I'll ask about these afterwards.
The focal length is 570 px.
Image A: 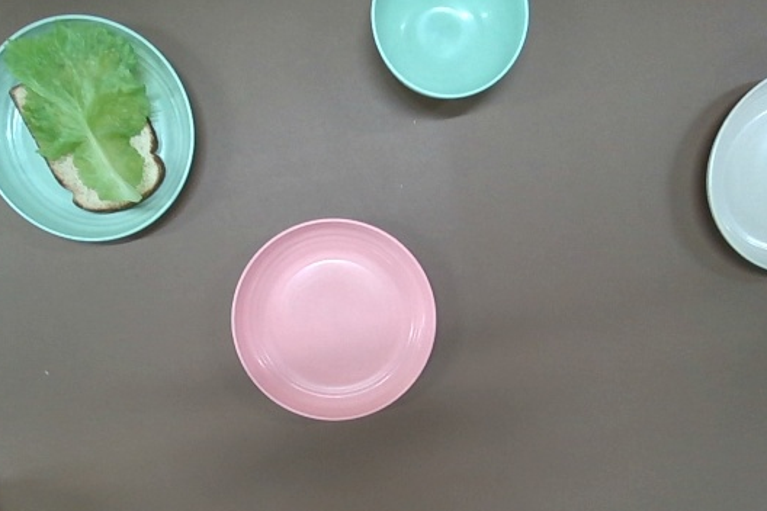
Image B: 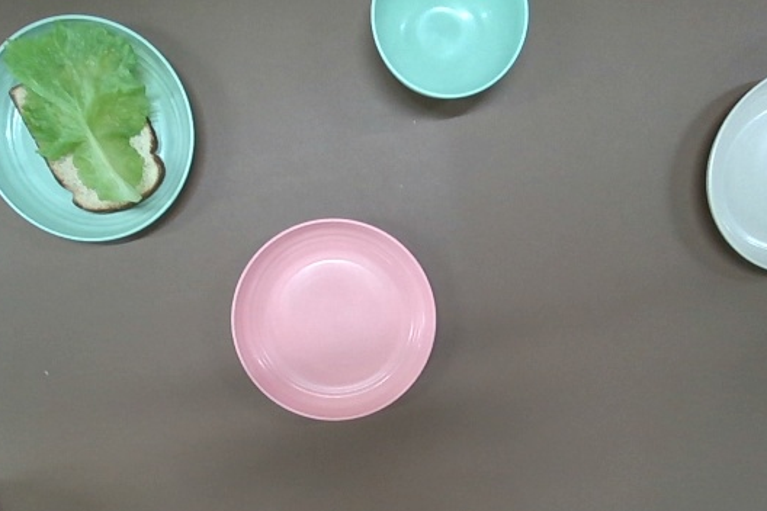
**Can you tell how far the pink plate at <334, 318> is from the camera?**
about 22.2 in

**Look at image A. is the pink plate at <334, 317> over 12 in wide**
no

